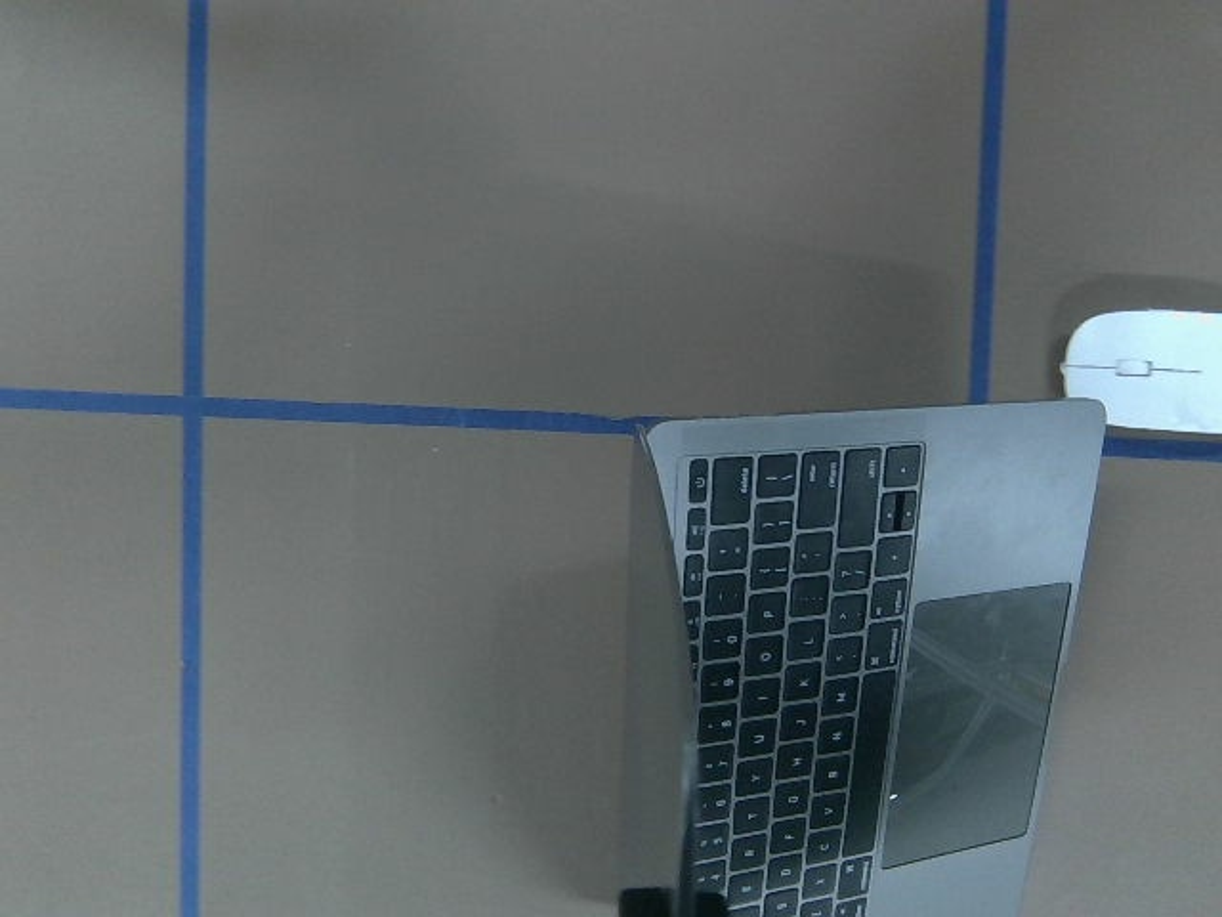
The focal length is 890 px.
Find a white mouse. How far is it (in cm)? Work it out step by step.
Pixel: (1152, 363)
Edges: (1141, 312), (1141, 426)
Size in the image = 426 − 312 = 114 px
Physical size ≈ 5.6 cm
Distance = focal length × physical size / size in the image = 890 × 5.6 / 114 = 43.7 cm
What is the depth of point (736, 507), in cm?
32.5
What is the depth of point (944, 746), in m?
0.368
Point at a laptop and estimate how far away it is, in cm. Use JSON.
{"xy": [854, 581], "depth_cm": 34.4}
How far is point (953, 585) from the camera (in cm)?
35.2
